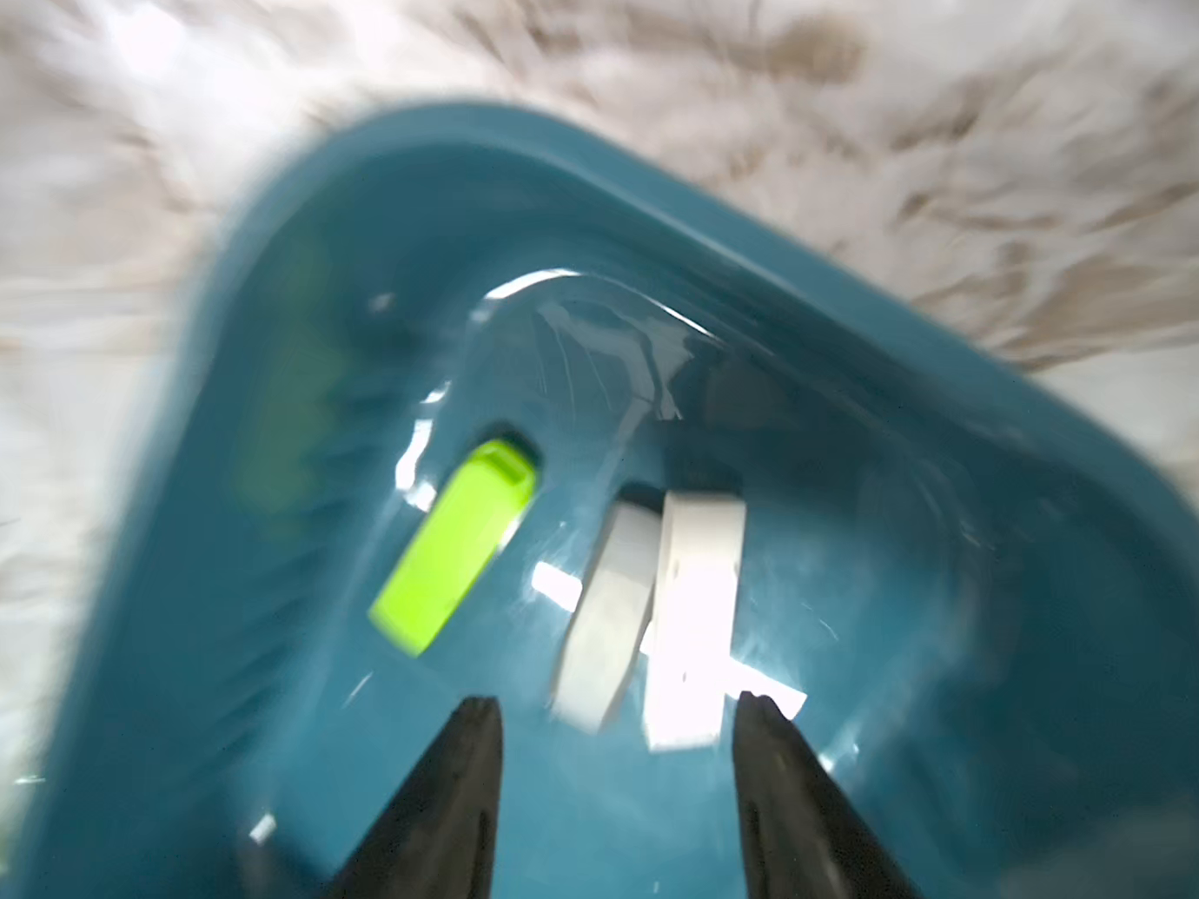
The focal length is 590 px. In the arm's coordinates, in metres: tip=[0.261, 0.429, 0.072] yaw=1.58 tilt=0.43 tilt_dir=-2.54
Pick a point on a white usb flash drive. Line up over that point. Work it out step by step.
White usb flash drive: pixel (693, 623)
Where the gripper would land: (670, 605)
Gap right in the image ~ 0.005 m
Gap up in the image ~ -0.003 m
Image right, in the arm's axes = (cos(yaw), sin(yaw)) = (cos(1.58), sin(1.58)) = (-0.009, 1.000)
Image up, in the arm's axes = (-sin(yaw), cos(yaw)) = (-1.000, -0.009)
Move = gap right * image right + gap up * image up = 0.005 * (-0.009, 1.000) + (-0.003) * (-1.000, -0.009) = (0.003, 0.005) m
Target = tip + move = (0.261, 0.429) + (0.003, 0.005) = (0.264, 0.434) m
Distance to move = sqrt(0.003**2 + 0.005**2) = 0.006 m
Lined up to begin with (within 0.02 m)? 0.006 < 0.02, so yes
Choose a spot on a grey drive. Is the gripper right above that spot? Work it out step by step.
Grey drive: pixel (606, 607)
Where the gripper would land: (670, 605)
Gap right in the image ~ -0.016 m
Gap up in the image ~ -0.004 m
Image right, in the arm's axes = (cos(yaw), sin(yaw)) = (cos(1.58), sin(1.58)) = (-0.009, 1.000)
Image up, in the arm's axes = (-sin(yaw), cos(yaw)) = (-1.000, -0.009)
Move = gap right * image right + gap up * image up = -0.016 * (-0.009, 1.000) + (-0.004) * (-1.000, -0.009) = (0.004, -0.016) m
Target = tip + move = (0.261, 0.429) + (0.004, -0.016) = (0.265, 0.413) m
Distance to move = sqrt(0.004**2 + (-0.016)**2) = 0.016 m
Lined up (within 0.02 m)? 0.016 < 0.02, so yes
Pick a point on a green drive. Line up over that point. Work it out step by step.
Green drive: pixel (453, 549)
Where the gripper would land: (670, 605)
Gap right in the image ~ -0.056 m
Gap up in the image ~ 0.008 m
Image right, in the arm's axes = (cos(yaw), sin(yaw)) = (cos(1.58), sin(1.58)) = (-0.009, 1.000)
Image up, in the arm's axes = (-sin(yaw), cos(yaw)) = (-1.000, -0.009)
Move = gap right * image right + gap up * image up = -0.056 * (-0.009, 1.000) + 0.008 * (-1.000, -0.009) = (-0.007, -0.056) m
Target = tip + move = (0.261, 0.429) + (-0.007, -0.056) = (0.254, 0.373) m
Distance to move = sqrt((-0.007)**2 + (-0.056)**2) = 0.056 m
Lined up to begin with (within 0.02 m)? 0.056 >= 0.02, so no
